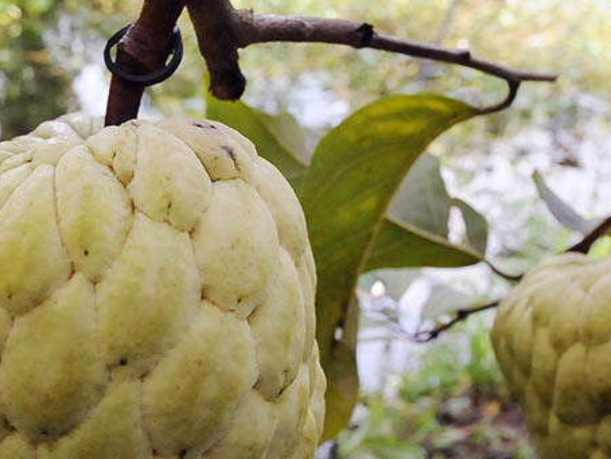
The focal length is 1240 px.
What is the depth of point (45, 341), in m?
0.27
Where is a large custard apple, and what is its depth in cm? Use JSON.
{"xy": [105, 354], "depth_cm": 27.2}
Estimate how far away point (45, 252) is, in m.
0.28
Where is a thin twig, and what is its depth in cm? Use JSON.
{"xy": [358, 39], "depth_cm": 35.1}
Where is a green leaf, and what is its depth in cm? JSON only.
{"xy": [361, 216], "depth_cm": 42.5}
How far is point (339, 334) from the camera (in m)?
0.41
